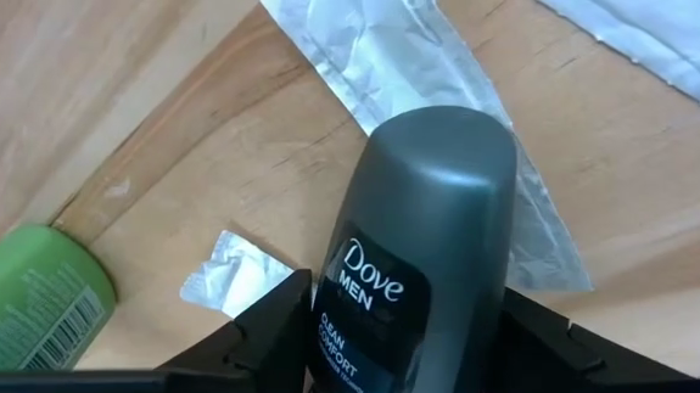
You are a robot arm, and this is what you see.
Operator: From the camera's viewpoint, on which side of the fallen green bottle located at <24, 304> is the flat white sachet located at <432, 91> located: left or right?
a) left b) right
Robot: b
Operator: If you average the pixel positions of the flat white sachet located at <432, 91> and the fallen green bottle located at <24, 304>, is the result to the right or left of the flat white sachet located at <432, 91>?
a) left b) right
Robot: a
